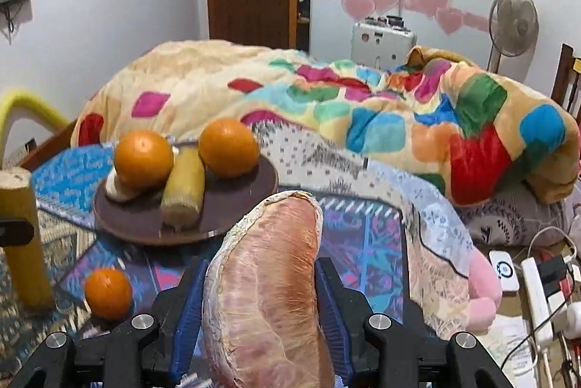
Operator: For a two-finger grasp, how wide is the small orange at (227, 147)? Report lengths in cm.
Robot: About 5.7 cm
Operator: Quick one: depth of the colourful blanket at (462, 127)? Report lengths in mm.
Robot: About 519 mm
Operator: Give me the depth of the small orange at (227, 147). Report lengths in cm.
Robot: About 29.1 cm
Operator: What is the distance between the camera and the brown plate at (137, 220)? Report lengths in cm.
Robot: About 26.5 cm
